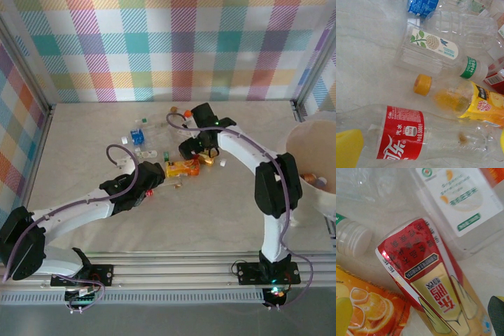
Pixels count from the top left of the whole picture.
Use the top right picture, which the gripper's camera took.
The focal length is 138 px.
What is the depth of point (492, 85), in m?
0.282
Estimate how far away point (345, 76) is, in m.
0.199
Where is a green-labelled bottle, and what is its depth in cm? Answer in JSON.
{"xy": [435, 45], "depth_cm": 20.4}
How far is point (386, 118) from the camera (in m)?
0.150
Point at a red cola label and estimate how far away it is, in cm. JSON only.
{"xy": [402, 133], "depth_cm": 14.7}
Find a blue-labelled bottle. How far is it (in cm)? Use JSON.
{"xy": [421, 6], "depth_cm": 24.2}
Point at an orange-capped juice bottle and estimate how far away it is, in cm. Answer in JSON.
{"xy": [477, 103], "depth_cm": 20.0}
